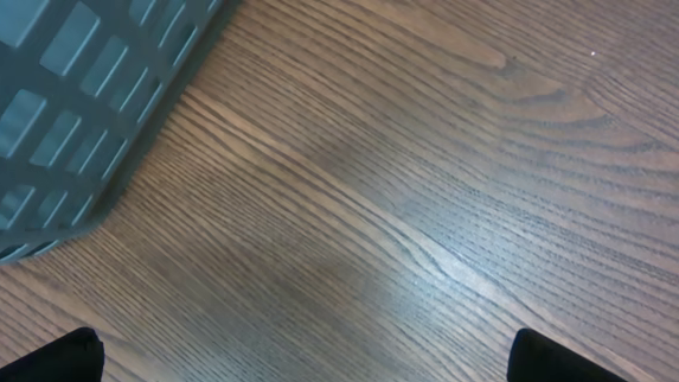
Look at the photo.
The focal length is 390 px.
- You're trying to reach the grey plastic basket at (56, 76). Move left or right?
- left
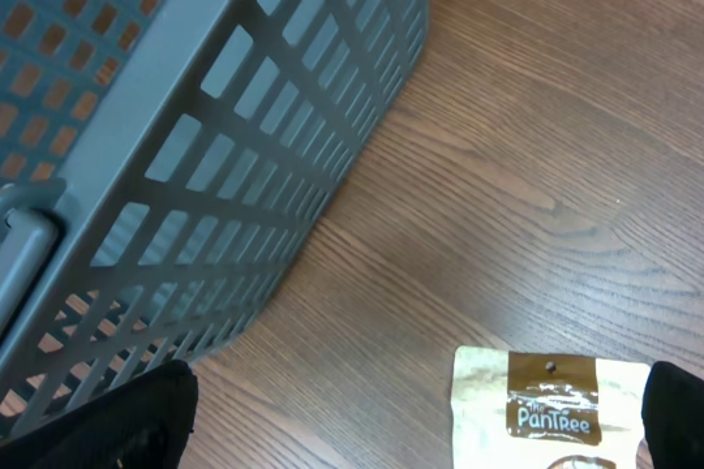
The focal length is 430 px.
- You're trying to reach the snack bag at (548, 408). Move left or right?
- right
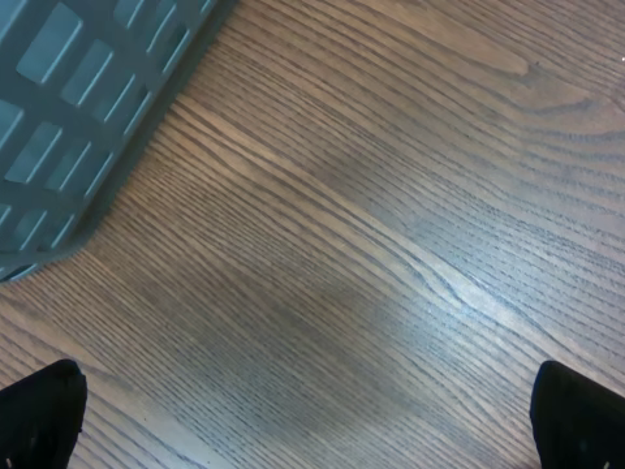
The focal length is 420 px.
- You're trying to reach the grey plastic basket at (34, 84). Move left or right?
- left
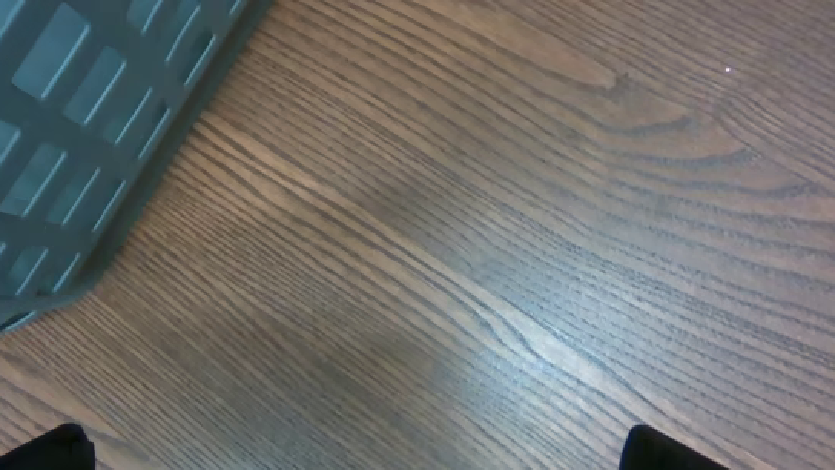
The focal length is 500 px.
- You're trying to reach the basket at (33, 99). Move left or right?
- left
